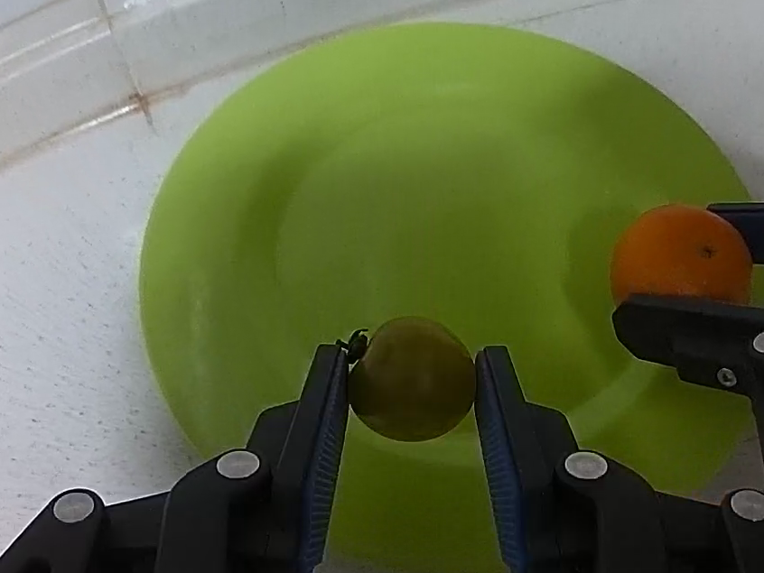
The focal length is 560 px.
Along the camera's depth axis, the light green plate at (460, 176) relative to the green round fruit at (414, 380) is farther.
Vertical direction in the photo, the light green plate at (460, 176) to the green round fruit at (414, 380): down.
